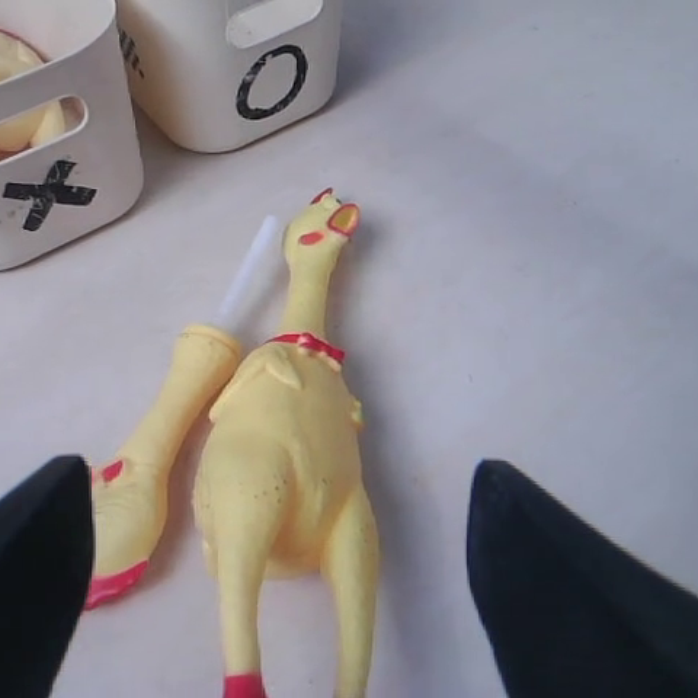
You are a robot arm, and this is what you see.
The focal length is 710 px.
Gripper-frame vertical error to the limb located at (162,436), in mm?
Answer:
down: 128mm
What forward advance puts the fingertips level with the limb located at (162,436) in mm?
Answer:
245mm
